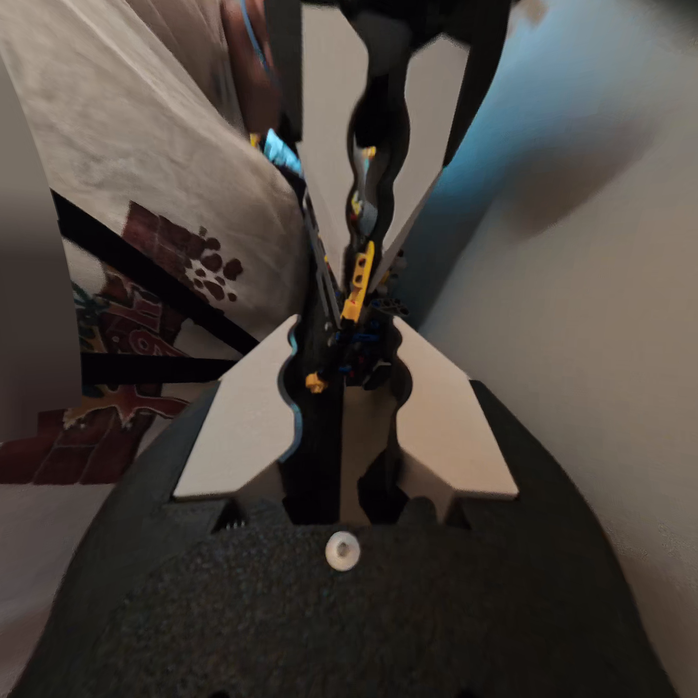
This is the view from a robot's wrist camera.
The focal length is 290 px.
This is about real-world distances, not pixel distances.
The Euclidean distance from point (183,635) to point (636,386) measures thirteen centimetres.
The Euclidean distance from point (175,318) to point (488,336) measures seventeen centimetres.
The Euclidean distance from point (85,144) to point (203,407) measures sixteen centimetres.
